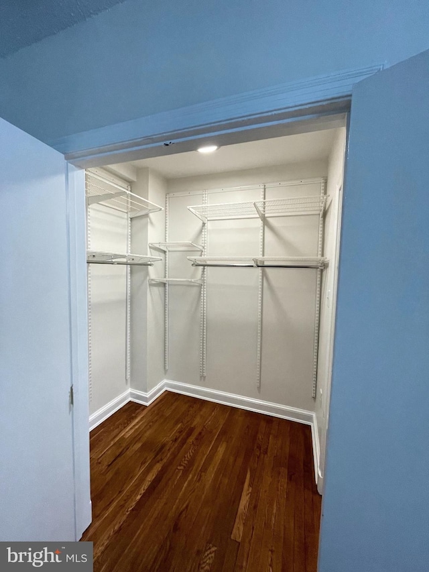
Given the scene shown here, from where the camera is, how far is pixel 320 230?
6.73 ft

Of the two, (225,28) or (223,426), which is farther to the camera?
(223,426)

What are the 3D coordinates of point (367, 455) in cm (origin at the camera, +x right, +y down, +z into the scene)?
(41, 46, 59)

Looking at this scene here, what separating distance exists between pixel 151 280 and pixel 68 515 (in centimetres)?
176

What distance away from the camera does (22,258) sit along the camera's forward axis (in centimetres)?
83

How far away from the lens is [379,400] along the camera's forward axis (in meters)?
0.57

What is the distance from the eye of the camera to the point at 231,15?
2.34ft

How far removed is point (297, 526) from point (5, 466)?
1565 mm

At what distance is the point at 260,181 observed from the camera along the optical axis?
7.30 ft

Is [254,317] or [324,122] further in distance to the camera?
[254,317]

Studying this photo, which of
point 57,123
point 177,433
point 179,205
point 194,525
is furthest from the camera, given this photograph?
point 179,205

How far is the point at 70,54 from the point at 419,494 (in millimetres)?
1945

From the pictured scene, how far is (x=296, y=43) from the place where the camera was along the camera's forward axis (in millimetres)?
654

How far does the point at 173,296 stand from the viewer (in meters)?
2.63

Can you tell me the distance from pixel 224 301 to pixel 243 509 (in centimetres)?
164

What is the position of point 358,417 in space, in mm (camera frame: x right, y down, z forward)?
(395, 361, 594)

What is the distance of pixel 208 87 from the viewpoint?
75 cm

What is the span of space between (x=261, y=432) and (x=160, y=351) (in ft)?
4.57

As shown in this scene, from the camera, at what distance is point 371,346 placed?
58 cm

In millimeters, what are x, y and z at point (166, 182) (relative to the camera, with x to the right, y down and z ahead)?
(-565, -1216, 2547)

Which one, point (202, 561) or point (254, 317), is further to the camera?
point (254, 317)

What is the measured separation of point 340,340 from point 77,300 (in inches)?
46.2

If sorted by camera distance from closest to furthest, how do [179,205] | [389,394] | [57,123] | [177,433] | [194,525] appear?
[389,394] < [57,123] < [194,525] < [177,433] < [179,205]
